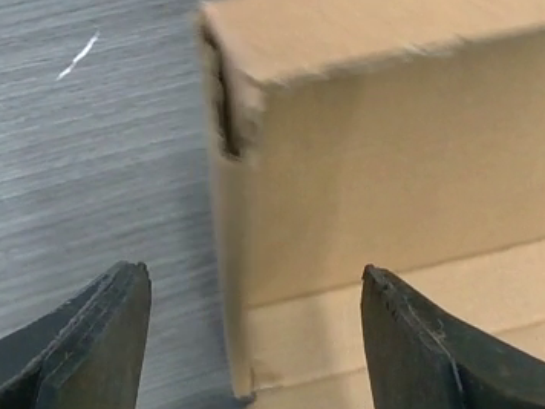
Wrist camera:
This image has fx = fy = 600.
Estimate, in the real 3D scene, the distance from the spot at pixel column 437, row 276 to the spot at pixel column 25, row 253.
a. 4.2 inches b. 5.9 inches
b
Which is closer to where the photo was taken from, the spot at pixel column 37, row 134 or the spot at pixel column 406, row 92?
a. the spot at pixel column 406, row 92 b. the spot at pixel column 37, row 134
a
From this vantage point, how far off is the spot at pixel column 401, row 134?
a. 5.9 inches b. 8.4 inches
a
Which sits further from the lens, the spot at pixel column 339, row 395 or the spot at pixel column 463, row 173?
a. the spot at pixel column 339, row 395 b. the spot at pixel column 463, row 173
a
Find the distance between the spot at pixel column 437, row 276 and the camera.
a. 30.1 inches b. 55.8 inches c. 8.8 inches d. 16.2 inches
c
